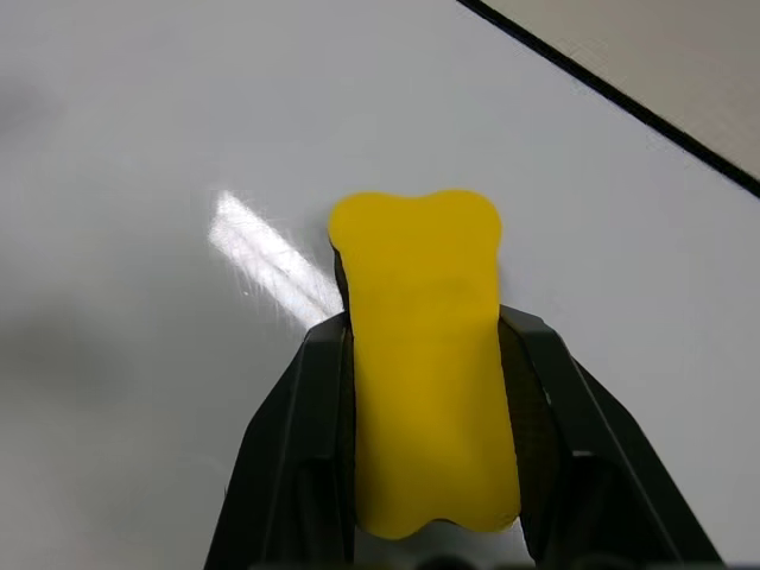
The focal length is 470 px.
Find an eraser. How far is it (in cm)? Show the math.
Position in the image: (422, 392)
Opposite edges: (412, 197), (436, 520)
Size in pixels = √((436 − 412)² + (520 − 197)²) = 324 px
Real size ≈ 6.1 cm
Depth = focal length × real size ÷ size in pixels = 470 × 6.1 ÷ 324 = 8.8 cm
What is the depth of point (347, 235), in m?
0.096
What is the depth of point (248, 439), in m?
0.065
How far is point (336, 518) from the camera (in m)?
0.064
